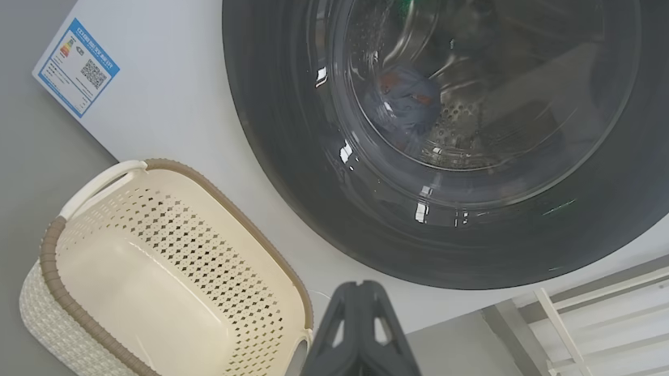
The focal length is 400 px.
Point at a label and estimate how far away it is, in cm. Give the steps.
Location: (77, 74)
Opposite edges: (54, 48), (103, 89)
Size in pixels = √((103 − 54)² + (89 − 48)²) = 64 px
Real size ≈ 7.2 cm
Distance from the camera = focal length × real size ÷ size in pixels = 400 × 7.2 ÷ 64 = 45.0 cm
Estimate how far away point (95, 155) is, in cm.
52.0
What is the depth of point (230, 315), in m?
0.56
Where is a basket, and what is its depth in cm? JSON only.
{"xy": [164, 302], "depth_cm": 51.2}
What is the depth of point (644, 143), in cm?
36.7
